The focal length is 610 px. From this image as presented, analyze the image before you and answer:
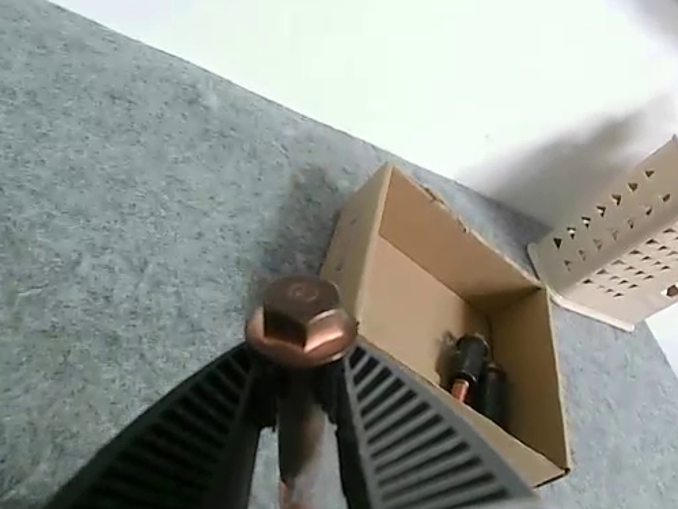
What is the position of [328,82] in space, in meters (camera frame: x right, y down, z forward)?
(-0.008, -0.128, 0.454)

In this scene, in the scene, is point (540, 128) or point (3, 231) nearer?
point (3, 231)

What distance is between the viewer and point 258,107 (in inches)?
16.96

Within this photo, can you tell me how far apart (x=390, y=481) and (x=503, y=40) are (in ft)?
1.419

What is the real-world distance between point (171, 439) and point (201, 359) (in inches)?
7.50

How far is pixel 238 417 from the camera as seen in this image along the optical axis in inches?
4.05

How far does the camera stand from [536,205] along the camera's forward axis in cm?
63.1

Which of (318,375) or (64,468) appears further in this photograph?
(64,468)

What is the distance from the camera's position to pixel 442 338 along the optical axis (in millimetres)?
412

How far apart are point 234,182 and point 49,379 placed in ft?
0.569

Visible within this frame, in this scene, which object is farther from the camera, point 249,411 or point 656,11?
point 656,11

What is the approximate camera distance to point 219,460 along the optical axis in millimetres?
93

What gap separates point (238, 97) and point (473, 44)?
0.178m

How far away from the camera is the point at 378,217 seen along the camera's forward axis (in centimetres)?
35.0

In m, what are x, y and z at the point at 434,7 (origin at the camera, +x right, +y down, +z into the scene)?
(0.065, -0.170, 0.423)

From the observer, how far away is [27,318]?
24.3cm

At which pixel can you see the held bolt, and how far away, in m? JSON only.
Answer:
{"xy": [299, 321], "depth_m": 0.110}

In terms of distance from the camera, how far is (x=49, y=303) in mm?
252
